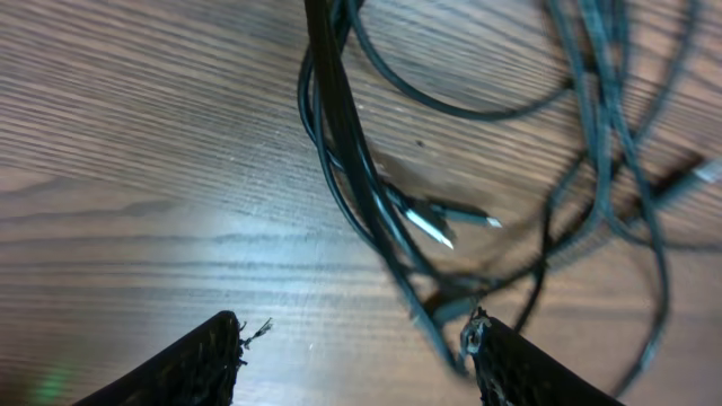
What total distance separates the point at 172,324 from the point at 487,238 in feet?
0.602

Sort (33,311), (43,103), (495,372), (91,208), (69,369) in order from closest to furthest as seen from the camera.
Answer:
1. (495,372)
2. (43,103)
3. (91,208)
4. (33,311)
5. (69,369)

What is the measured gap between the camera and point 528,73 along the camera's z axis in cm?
16.0

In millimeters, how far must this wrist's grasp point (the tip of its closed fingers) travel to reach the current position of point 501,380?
35

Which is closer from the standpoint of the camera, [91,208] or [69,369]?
[91,208]

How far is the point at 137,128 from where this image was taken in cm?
15.8

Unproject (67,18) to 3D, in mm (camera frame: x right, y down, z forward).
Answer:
(-112, -70, 138)

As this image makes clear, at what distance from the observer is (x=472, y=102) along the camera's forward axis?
16.3cm

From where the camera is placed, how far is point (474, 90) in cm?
16.1

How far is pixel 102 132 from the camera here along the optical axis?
158 millimetres

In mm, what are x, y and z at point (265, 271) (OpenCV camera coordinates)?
(-52, 36, 196)

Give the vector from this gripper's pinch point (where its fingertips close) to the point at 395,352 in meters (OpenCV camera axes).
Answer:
(0.022, 0.060, 0.136)

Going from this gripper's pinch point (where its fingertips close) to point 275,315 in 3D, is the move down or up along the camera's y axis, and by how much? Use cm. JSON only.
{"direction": "down", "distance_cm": 3.1}

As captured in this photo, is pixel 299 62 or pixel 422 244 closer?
pixel 299 62

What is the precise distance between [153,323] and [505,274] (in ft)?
0.665

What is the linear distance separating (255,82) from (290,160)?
37 mm

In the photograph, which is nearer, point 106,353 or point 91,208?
point 91,208

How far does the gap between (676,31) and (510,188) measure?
9.4 cm

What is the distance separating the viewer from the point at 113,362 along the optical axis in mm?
218

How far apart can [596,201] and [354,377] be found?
178 mm

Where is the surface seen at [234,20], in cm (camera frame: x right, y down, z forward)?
(-5.0, -7.1, 14.3)

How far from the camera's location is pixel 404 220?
7.41 inches

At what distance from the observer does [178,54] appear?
5.77 inches

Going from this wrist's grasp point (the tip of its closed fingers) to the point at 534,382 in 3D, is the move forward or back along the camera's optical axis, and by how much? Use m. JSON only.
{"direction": "back", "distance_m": 0.029}

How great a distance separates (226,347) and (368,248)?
0.114m

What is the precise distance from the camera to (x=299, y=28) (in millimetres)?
145

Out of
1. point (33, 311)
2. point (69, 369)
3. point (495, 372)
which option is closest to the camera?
point (495, 372)
